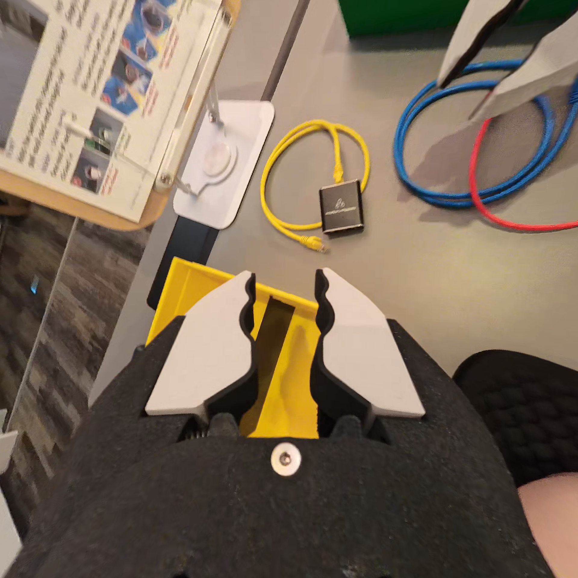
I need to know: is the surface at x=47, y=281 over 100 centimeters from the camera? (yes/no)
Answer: Yes.
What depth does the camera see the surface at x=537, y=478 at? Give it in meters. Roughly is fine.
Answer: 0.21 meters.
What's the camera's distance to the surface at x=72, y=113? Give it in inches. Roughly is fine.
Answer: 9 inches.
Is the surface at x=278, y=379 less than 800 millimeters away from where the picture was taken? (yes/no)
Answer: Yes.
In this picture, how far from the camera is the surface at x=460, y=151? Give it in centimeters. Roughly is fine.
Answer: 28 centimeters.
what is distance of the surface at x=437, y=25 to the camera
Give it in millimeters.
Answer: 298 millimeters.
